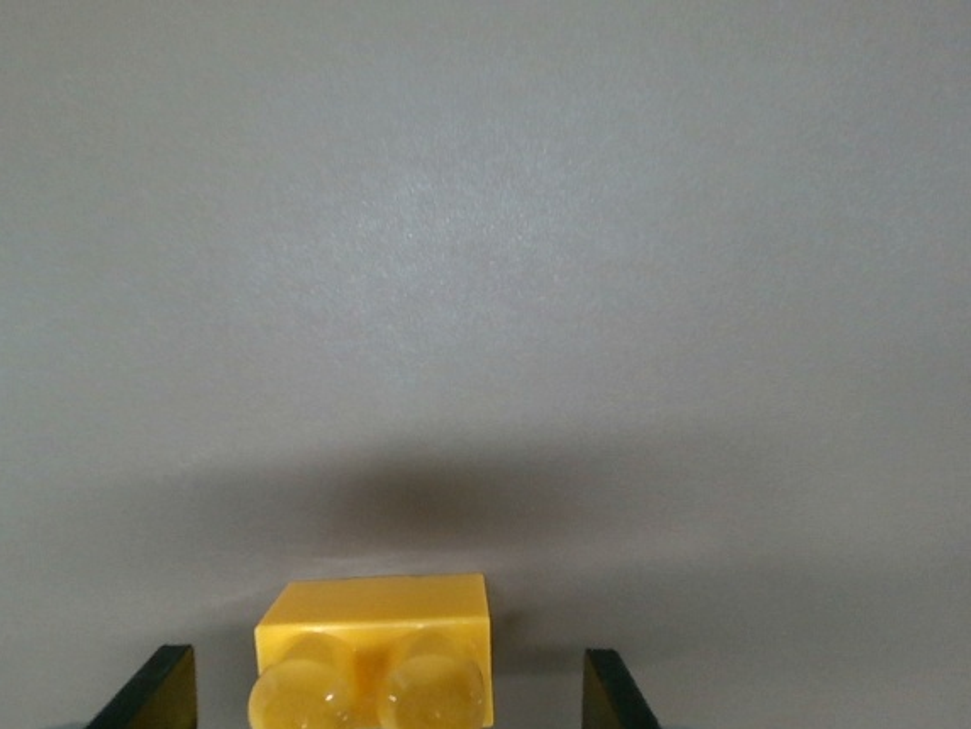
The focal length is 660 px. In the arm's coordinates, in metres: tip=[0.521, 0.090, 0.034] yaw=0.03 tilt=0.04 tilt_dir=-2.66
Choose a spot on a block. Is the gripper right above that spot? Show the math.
Block: pixel (375, 689)
Spot straight below the gripper: (392, 662)
Error right in the picture ≈ -0.004 m
Error up in the picture ≈ -0.005 m
Picture right, in the arm's axes = (cos(yaw), sin(yaw)) = (cos(0.03), sin(0.03)) = (1.000, 0.030)
Picture up, in the arm's axes = (-sin(yaw), cos(yaw)) = (-0.030, 1.000)
Move = error right × picture right + error up × picture up = -0.004 × (1.000, 0.030) + (-0.005) × (-0.030, 1.000) = (-0.004, -0.005) m
New position = tip + move = (0.521, 0.090) + (-0.004, -0.005) = (0.517, 0.085) m
Distance to move = √((-0.004)² + (-0.005)²) = 0.006 m
Lined up (within 0.02 m)? 0.006 < 0.02, so yes
